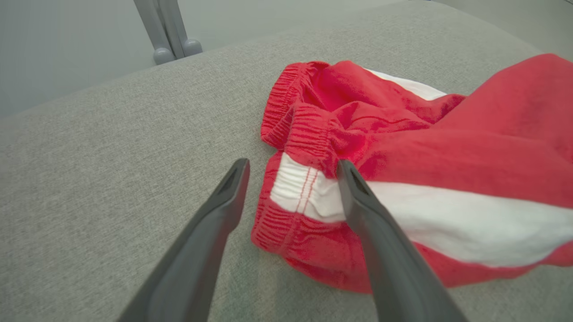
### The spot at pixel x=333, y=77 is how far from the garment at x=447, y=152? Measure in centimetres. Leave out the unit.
10.4

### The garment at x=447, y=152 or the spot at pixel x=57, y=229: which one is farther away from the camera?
spot at pixel x=57, y=229

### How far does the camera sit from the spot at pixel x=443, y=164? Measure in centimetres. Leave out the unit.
9.6

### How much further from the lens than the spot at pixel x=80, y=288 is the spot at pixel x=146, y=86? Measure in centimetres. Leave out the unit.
10.5

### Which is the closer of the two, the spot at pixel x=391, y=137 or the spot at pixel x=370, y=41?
spot at pixel x=391, y=137

